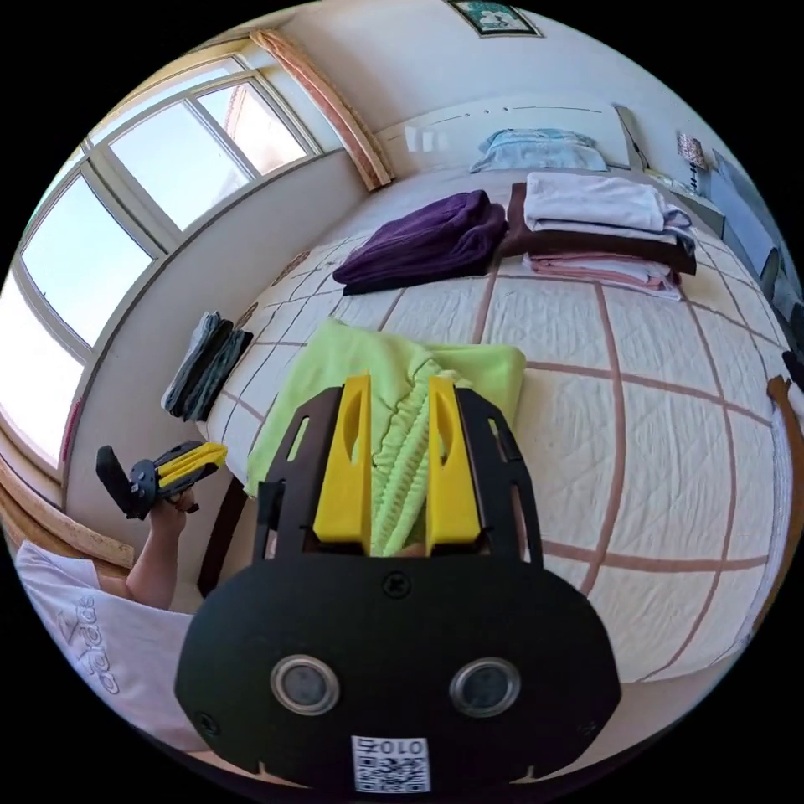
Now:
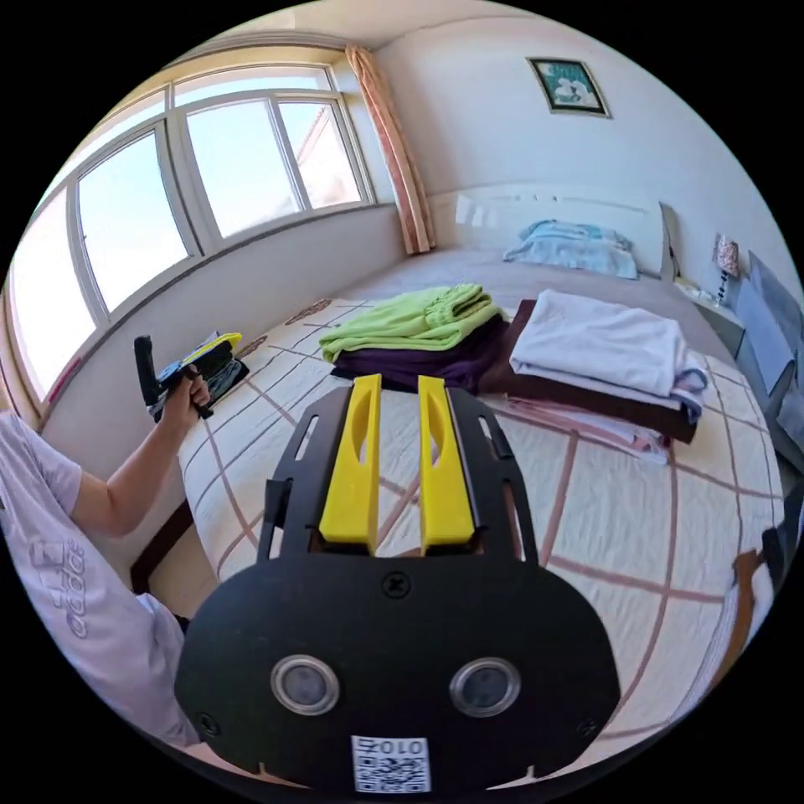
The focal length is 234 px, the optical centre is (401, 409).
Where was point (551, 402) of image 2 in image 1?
[569, 252]
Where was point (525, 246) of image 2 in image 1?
[489, 156]
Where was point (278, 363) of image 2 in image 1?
[281, 314]
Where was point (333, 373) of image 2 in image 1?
[347, 294]
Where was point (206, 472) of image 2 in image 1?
[244, 433]
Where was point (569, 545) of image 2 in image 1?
[631, 362]
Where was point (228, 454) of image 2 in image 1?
[263, 405]
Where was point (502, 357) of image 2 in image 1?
[514, 225]
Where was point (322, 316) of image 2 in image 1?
[308, 265]
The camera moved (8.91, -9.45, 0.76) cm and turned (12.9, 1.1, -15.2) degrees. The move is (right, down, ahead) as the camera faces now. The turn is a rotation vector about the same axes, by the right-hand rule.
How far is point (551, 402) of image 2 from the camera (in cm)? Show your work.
Match in image 1: (569, 252)
Lens distortion: too large to triangulate
Depth by eye ~ 30.4 cm
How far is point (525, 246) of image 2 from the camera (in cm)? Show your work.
Match in image 1: (489, 156)
Lens distortion: too large to triangulate
Depth by eye ~ 114.4 cm
